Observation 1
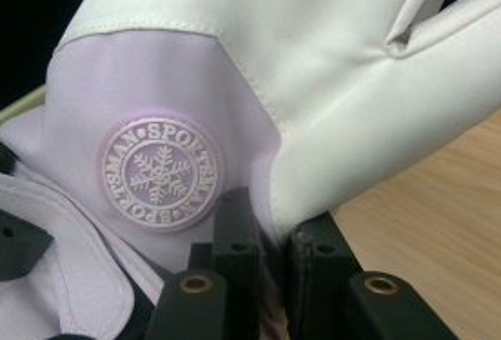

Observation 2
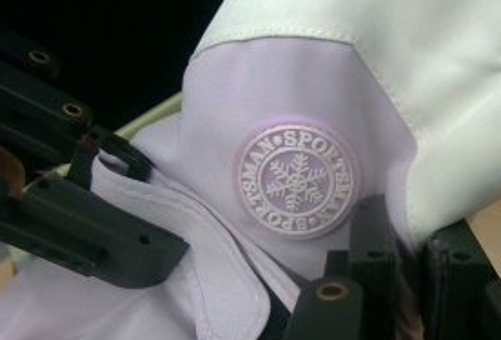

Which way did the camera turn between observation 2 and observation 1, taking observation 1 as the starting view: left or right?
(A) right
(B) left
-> B
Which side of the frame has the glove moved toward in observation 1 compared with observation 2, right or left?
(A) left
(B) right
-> A
